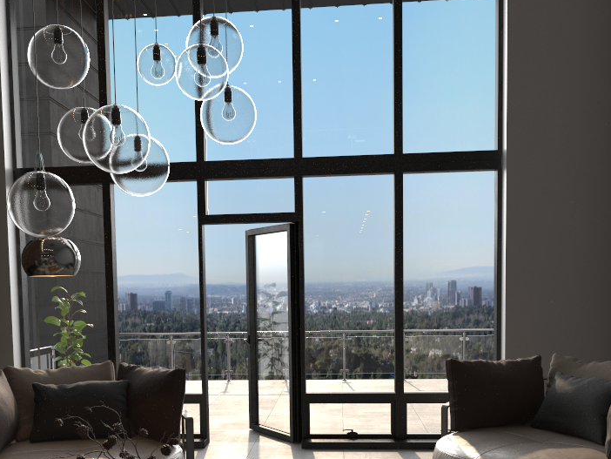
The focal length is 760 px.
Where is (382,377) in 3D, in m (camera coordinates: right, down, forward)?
(0.69, 1.31, 6.69)

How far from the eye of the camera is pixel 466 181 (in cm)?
679

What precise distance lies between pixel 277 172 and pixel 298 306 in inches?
46.2

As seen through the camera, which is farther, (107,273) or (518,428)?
(107,273)

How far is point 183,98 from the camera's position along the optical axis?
22.8 ft

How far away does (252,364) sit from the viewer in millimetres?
7370

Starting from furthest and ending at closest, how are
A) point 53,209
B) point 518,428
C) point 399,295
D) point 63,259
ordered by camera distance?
1. point 399,295
2. point 518,428
3. point 63,259
4. point 53,209

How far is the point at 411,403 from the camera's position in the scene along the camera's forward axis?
21.8ft

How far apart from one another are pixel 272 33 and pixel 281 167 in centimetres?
117

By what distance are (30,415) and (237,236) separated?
19.6 metres

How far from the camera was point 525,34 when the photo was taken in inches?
259

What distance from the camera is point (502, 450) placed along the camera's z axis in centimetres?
449

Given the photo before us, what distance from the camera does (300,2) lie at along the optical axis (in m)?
6.96

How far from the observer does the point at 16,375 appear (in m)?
5.05

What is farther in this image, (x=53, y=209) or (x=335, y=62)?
(x=335, y=62)

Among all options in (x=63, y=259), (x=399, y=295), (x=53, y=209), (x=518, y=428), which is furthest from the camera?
(x=399, y=295)

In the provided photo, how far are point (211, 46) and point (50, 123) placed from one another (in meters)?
4.70

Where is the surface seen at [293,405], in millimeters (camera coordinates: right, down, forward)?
(-100, 1564, 6682)

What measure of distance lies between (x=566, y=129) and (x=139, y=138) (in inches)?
184

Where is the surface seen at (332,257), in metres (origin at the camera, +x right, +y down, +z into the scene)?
(0.23, 0.25, 6.79)

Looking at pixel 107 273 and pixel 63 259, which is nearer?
pixel 63 259

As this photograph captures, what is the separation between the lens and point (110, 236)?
679 cm

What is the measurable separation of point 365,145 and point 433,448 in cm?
267
